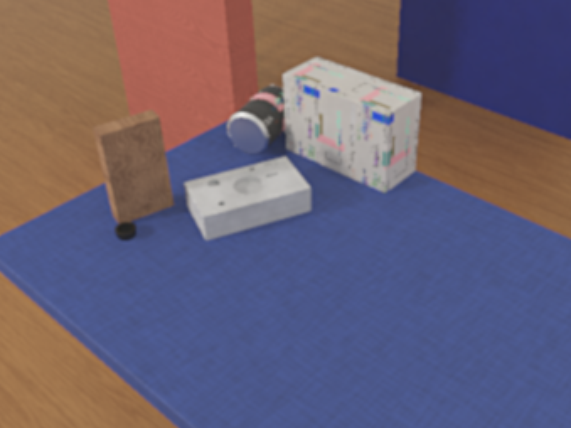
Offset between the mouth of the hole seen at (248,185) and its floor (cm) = 0.9
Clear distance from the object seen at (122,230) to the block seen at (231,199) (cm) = 8.1
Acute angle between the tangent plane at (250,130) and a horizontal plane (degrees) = 89
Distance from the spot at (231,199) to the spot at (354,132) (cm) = 20.8
